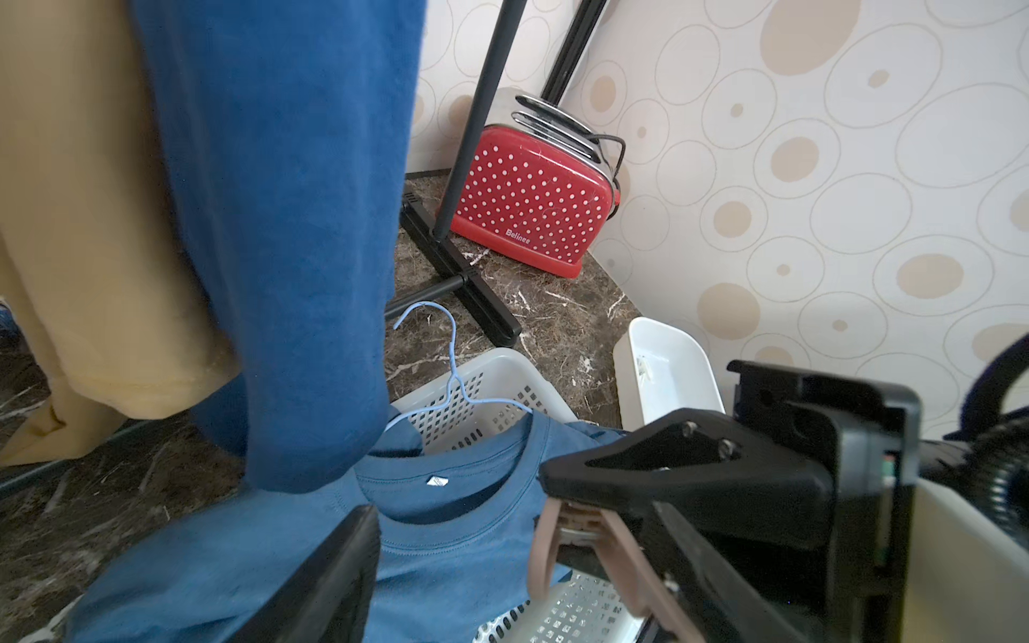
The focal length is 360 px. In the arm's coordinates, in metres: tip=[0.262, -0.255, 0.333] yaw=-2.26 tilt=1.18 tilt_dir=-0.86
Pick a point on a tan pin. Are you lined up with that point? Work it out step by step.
Tan pin: pixel (549, 549)
Spot straight below the gripper: (387, 592)
Error right in the image ≈ 0.019 m
Error up in the image ≈ -0.003 m
Image right, in the arm's axes = (cos(yaw), sin(yaw)) = (cos(-2.26), sin(-2.26)) = (-0.636, -0.772)
Image up, in the arm's axes = (-sin(yaw), cos(yaw)) = (0.772, -0.636)
Move = error right * image right + error up * image up = 0.019 * (-0.636, -0.772) + (-0.003) * (0.772, -0.636) = (-0.014, -0.013) m
New position = tip + move = (0.262, -0.255) + (-0.014, -0.013) = (0.248, -0.268) m
Length of the move = sqrt((-0.014)^2 + (-0.013)^2) = 0.019 m
Lined up (within 0.02 m)? 0.019 < 0.02, so yes
